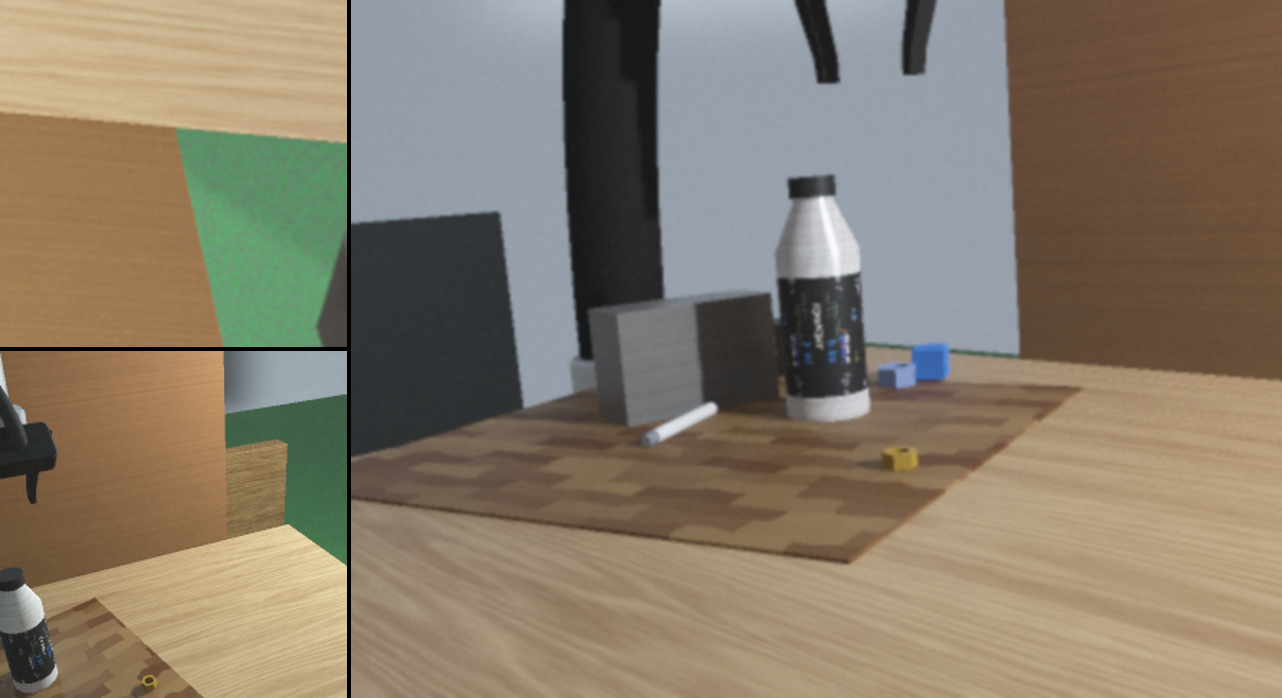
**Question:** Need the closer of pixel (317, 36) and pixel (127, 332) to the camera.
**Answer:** pixel (317, 36)

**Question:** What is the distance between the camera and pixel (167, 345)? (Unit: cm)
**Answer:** 71.7

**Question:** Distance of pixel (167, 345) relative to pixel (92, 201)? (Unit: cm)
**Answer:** 13.1

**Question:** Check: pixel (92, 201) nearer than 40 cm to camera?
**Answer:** Nope

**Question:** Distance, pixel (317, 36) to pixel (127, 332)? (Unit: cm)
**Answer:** 36.9

